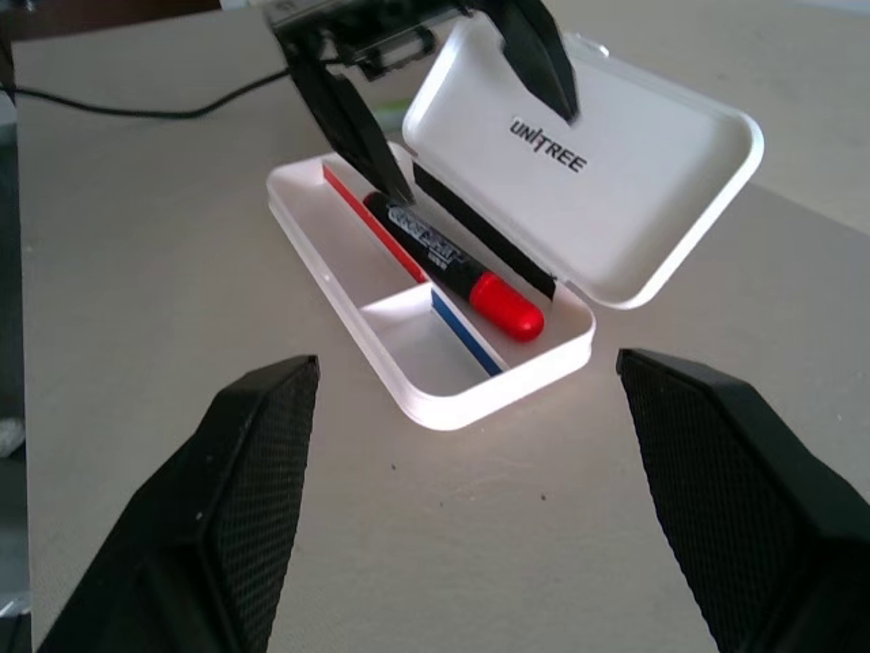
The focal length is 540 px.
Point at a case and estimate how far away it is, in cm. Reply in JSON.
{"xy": [585, 211], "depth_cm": 23.8}
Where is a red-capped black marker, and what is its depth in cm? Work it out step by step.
Location: (439, 257)
Edges: (441, 280), (463, 252)
Size in the image = √((463 - 441)² + (280 - 252)²) = 36 px
Real size ≈ 1.7 cm
Distance = focal length · real size / size in the image = 540 · 1.7 / 36 = 25.5 cm
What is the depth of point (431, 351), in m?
0.230
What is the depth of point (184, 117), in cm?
40.0
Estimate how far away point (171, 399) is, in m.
0.221
